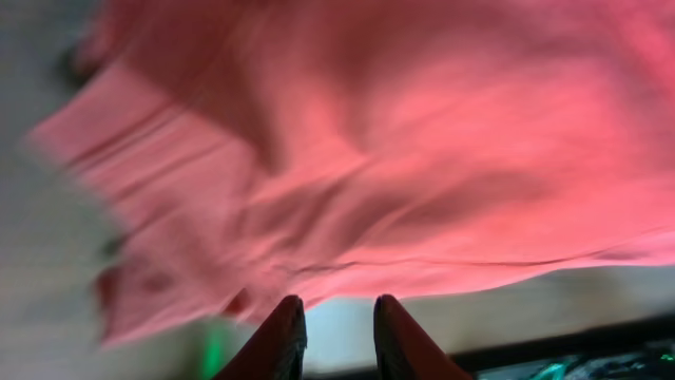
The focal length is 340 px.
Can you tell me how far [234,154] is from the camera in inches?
5.13

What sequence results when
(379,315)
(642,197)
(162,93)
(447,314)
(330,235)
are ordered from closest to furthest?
(379,315) < (162,93) < (330,235) < (642,197) < (447,314)

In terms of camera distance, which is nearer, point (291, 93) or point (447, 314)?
point (291, 93)

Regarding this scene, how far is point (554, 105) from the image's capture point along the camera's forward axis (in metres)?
0.143

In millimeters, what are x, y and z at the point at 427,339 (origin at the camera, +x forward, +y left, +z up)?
(67, -17, -29)

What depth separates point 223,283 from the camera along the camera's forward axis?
0.613ft

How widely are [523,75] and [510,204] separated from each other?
0.266 ft

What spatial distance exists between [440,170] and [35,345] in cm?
24.5

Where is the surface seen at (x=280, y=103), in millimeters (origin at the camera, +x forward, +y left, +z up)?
(119, 21, 30)

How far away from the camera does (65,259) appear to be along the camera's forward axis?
15.2 centimetres

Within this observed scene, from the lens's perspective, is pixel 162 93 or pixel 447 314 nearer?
pixel 162 93

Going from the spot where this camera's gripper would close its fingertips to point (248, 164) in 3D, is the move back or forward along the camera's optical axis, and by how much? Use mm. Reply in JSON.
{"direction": "forward", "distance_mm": 40}

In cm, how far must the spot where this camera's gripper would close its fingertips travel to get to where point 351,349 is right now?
22.3

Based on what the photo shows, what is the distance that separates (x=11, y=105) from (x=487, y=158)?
17.7cm

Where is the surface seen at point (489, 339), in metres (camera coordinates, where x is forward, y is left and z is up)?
(0.346, -0.152, -0.151)

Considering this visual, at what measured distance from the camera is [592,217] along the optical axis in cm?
21.5

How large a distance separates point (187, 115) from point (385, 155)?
7.8 centimetres

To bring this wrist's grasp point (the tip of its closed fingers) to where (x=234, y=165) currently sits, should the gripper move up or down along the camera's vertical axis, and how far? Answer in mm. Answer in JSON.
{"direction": "up", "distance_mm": 44}

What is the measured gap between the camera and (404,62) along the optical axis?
117 mm

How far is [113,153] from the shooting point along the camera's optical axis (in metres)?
0.120

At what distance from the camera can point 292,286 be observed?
0.203 m

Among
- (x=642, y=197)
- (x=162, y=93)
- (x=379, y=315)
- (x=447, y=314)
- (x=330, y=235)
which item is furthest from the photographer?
(x=447, y=314)

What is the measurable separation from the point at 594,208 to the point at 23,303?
1.039 feet

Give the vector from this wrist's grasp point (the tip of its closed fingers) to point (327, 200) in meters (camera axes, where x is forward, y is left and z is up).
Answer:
(0.063, 0.005, 0.029)

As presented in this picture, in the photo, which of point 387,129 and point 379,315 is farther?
point 387,129

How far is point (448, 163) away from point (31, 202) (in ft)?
0.554

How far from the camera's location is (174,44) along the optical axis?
3.91 inches
